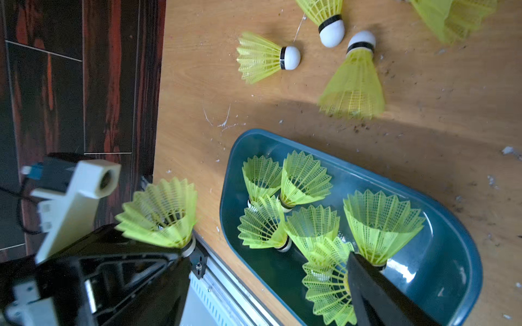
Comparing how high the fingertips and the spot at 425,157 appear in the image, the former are lower.
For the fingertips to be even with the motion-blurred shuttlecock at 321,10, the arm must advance 19.2 cm.
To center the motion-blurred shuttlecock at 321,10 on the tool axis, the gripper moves 6.5 cm to the right and 13.8 cm up.
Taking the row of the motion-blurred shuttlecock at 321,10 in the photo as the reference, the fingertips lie below it.
